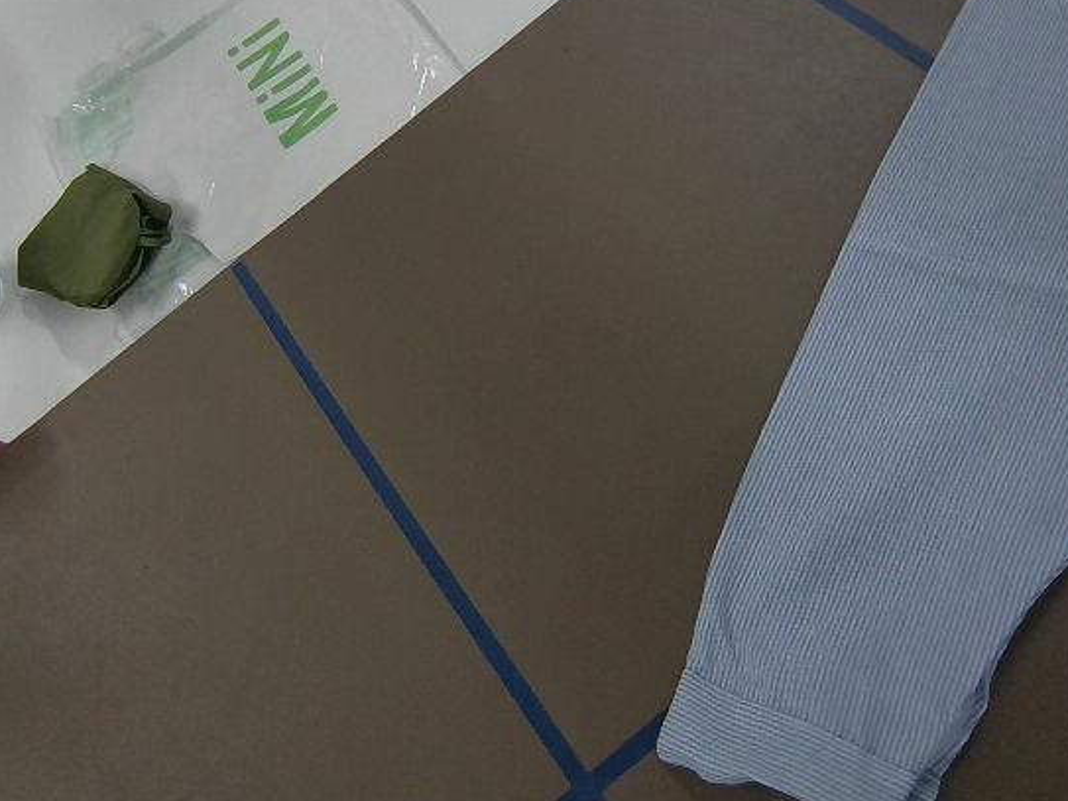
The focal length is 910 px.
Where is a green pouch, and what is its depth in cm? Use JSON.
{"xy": [95, 237], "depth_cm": 77.6}
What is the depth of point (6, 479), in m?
0.610
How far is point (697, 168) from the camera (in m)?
0.552
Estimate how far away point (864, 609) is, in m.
0.423
